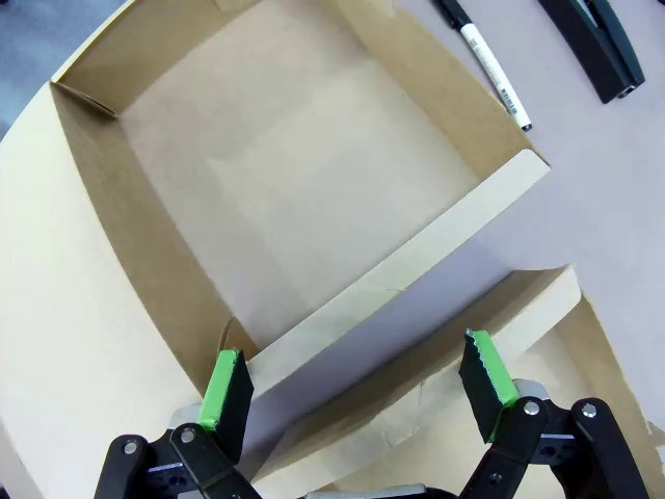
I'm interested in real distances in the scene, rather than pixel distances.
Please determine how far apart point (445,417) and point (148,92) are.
A string stretched from point (445,417) to point (148,92) would measure 13 in.
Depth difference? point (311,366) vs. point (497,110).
The offset in depth of point (311,366) relative to point (497,110) is 3 in.
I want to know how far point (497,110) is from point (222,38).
Measured point to point, point (497,110) and point (222,38) are 9 in apart.
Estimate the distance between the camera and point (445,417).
Point (445,417) lies at roughly 9 in from the camera.
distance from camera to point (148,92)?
The camera's distance to point (148,92) comes out to 11 in.
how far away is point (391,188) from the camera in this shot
Looking through the camera, point (391,188) is about 10 in away.
